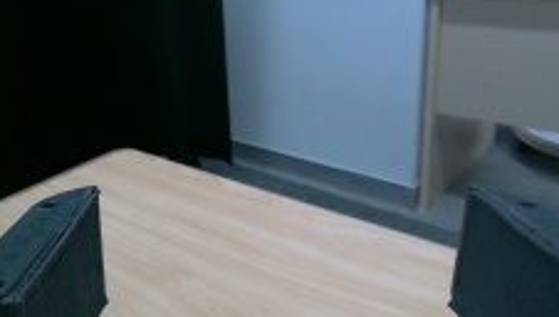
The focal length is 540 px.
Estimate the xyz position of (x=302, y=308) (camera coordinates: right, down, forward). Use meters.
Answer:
(0.018, 0.121, 0.430)

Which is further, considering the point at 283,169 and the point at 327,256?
the point at 283,169

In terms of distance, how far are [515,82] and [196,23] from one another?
0.925 m

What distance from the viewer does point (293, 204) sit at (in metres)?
0.589

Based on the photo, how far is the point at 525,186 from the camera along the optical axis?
1.730 m

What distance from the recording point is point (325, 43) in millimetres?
1675

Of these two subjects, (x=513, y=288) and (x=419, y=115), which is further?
(x=419, y=115)

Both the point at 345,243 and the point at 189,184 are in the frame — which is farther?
the point at 189,184

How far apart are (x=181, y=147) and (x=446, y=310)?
1438 mm

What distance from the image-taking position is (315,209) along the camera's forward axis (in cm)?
57.8

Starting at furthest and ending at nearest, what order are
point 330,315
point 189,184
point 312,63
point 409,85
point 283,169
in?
1. point 283,169
2. point 312,63
3. point 409,85
4. point 189,184
5. point 330,315

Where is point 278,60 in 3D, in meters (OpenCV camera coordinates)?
(-0.008, -0.321, 1.805)

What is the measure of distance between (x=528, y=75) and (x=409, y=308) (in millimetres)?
1113

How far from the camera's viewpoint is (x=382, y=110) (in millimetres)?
1645

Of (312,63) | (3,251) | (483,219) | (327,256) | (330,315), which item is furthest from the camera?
(312,63)

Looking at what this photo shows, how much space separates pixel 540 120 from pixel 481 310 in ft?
4.695

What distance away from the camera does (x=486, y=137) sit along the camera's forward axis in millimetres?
1953

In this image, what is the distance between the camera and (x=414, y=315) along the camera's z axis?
416mm

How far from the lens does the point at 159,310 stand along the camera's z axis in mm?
436

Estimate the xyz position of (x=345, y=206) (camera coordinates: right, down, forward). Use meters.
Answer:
(0.205, 0.155, 1.727)

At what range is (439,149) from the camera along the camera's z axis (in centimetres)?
166.0

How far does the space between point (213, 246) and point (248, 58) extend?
4.662 feet

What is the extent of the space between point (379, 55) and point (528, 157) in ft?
2.318
